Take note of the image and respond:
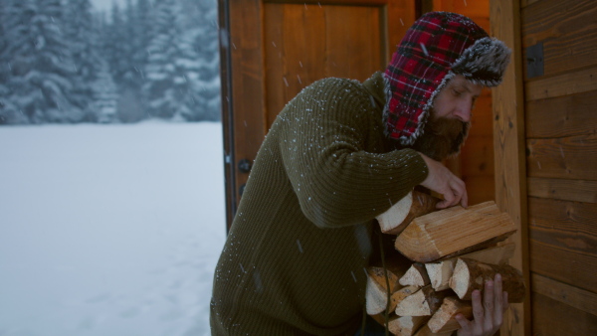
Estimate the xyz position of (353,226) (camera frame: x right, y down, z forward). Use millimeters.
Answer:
(150, 158, 1229)

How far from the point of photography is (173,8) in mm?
13367

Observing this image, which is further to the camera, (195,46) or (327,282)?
(195,46)

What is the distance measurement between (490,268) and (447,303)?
146mm

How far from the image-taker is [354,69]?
2.97 m

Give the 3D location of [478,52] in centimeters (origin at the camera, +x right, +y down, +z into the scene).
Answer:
(50, -32, 127)

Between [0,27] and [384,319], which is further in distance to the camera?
[0,27]

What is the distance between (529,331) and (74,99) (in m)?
12.2

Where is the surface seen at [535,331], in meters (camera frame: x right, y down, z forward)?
(1.04, 0.72, 1.99)

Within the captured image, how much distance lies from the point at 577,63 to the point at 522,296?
0.95 m

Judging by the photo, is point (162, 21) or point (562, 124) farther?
point (162, 21)

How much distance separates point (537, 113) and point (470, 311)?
3.56 feet

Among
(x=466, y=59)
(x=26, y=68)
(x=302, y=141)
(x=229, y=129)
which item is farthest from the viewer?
(x=26, y=68)

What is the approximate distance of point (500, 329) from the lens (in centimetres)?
218

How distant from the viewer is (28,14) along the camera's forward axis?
9859mm

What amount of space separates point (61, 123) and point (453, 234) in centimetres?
1219

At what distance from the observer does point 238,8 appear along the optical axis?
277cm

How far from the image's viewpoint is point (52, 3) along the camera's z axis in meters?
10.1

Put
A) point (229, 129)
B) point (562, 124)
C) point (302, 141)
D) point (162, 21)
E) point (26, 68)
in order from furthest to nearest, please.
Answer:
1. point (162, 21)
2. point (26, 68)
3. point (229, 129)
4. point (562, 124)
5. point (302, 141)

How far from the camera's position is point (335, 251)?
1.24m

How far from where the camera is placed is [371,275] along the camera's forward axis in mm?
1312

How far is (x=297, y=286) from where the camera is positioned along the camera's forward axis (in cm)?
126

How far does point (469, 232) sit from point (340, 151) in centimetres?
46
